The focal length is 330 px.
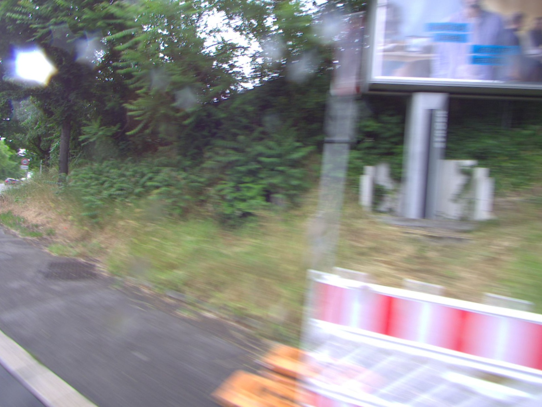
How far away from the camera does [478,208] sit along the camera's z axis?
21.5 feet

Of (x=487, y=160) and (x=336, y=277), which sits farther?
(x=487, y=160)

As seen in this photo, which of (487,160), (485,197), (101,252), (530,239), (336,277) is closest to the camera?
(336,277)

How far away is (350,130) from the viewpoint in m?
2.97

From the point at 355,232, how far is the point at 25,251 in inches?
257

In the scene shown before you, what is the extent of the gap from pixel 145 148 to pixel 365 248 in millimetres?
9054

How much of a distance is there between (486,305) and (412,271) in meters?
1.13

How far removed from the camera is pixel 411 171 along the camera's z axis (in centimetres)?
685

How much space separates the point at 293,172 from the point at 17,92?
10323 mm

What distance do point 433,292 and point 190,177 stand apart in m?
6.57

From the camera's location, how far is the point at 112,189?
864 centimetres

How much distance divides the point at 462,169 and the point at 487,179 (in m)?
1.06

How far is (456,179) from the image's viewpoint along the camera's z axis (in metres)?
7.33

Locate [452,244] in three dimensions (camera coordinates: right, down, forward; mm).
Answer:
(3072, 671, 5808)

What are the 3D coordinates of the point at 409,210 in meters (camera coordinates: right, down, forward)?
(2.76, 0.14, 6.81)

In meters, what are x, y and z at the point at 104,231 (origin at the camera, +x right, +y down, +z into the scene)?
(-3.78, 0.60, 7.40)

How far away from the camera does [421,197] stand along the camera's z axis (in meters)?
6.69

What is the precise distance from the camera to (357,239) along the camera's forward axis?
19.9ft

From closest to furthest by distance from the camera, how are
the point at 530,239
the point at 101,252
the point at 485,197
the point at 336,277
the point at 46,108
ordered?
the point at 336,277, the point at 530,239, the point at 485,197, the point at 101,252, the point at 46,108

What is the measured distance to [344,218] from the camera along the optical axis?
6387 mm

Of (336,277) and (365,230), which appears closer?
(336,277)

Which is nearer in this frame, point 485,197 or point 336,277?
point 336,277

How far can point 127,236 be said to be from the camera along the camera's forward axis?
6.60m
